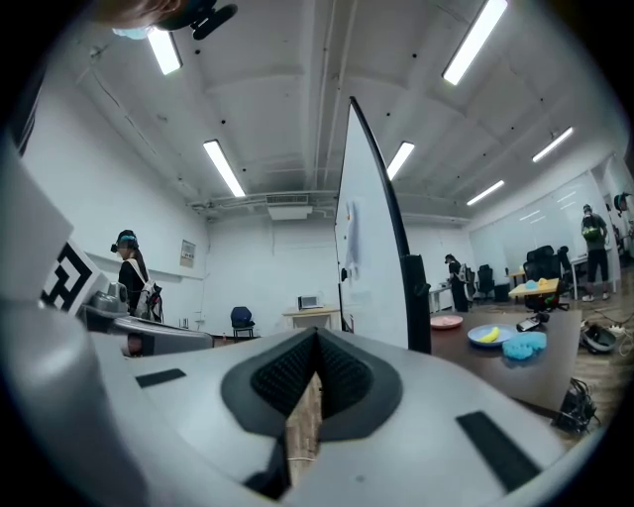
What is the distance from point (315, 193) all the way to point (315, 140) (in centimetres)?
126.1

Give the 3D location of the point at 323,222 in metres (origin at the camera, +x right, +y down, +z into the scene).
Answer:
(0.106, -0.799, 3.689)

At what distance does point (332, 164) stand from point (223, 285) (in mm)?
3590

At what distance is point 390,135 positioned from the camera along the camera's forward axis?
2.142 metres

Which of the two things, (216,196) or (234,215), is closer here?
(216,196)

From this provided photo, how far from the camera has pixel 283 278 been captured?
10.773 feet

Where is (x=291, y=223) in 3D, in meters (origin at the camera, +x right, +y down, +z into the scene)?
(-0.681, -0.764, 3.616)

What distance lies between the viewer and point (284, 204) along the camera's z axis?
293.5 cm

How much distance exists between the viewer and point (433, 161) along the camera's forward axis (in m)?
2.655

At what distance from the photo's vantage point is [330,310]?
2.361m

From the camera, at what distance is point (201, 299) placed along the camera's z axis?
2884 mm

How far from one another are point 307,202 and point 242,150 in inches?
60.87

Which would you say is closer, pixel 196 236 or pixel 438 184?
pixel 196 236

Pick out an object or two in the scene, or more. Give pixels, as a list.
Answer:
- bench [495, 366]
- whiteboard [367, 266]

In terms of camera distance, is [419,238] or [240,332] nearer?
[240,332]

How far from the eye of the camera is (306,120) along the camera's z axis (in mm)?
1642

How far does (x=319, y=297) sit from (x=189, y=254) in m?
2.943

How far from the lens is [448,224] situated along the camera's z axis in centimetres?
402.1
